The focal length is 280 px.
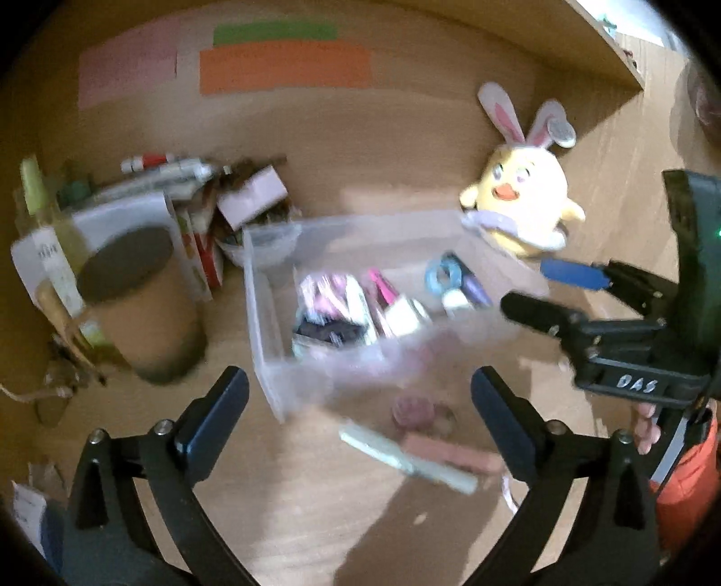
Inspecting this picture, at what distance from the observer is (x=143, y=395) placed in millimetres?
182

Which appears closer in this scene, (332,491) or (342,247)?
(332,491)

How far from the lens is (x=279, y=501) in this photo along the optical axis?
0.472 ft

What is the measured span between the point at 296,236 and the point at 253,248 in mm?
45

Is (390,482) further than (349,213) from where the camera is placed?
No

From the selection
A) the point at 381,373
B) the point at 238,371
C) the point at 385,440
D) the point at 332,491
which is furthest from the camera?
the point at 381,373

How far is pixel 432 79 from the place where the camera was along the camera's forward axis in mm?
296

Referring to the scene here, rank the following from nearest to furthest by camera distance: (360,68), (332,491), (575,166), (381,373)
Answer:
(332,491), (381,373), (360,68), (575,166)

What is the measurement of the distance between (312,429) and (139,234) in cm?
20.9

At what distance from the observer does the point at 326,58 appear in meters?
0.243

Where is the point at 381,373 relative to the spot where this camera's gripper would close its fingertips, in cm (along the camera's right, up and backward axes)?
(1.6, -2.7, -6.9)

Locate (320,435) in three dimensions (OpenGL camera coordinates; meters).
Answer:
(-0.030, -0.108, -0.187)

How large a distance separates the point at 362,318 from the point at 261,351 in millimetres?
88

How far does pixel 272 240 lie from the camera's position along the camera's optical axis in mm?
265

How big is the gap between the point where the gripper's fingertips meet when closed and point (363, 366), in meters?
0.049

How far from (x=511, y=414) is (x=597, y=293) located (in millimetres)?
422

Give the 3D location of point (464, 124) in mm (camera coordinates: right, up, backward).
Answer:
(165, 264, -357)

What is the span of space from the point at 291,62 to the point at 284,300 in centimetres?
28.4

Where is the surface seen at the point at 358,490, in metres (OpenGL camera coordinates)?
(-0.001, -0.138, -0.156)

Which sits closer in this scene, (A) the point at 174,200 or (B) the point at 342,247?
(A) the point at 174,200

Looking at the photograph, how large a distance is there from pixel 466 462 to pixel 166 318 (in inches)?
9.58

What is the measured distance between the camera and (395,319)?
8.99 inches

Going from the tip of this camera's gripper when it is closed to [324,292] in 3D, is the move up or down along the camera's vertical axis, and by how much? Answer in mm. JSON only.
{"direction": "up", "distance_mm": 34}

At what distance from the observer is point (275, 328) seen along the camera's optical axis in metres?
0.257

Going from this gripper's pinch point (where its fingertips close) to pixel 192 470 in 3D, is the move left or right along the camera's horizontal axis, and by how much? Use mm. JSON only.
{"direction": "left", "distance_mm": 47}

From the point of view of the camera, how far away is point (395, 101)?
0.308 meters

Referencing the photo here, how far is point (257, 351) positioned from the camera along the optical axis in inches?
5.83
